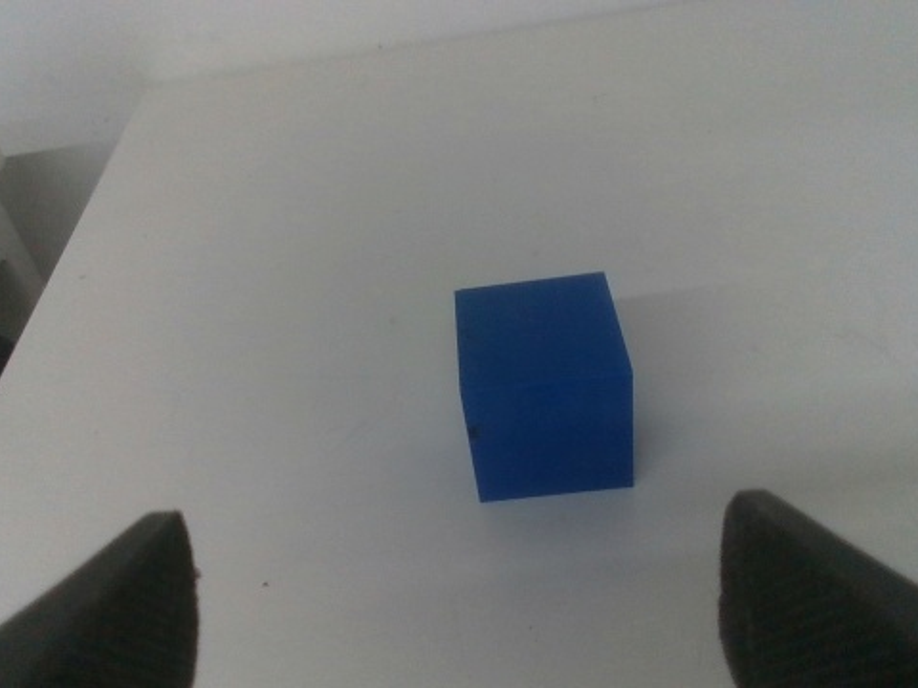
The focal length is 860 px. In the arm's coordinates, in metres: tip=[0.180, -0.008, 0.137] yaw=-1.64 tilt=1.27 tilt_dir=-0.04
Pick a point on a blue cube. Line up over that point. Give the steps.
Blue cube: pixel (546, 373)
Spot straight below the gripper: below the picture
Error right in the picture ≈ 0.020 m
Error up in the picture ≈ 0.104 m
Picture right, in the arm's axes = (cos(yaw), sin(yaw)) = (cos(-1.64), sin(-1.64)) = (-0.069, -0.998)
Picture up, in the arm's axes = (-sin(yaw), cos(yaw)) = (0.998, -0.069)
Move = error right · picture right + error up · picture up = 0.020 · (-0.069, -0.998) + 0.104 · (0.998, -0.069) = (0.102, -0.027) m
Goal = tip + move = (0.180, -0.008) + (0.102, -0.027) = (0.282, -0.035) m
Distance to move = √(0.102² + (-0.027)²) = 0.106 m
Lined up before moving (within 0.02 m)? 0.106 ≥ 0.02, so no
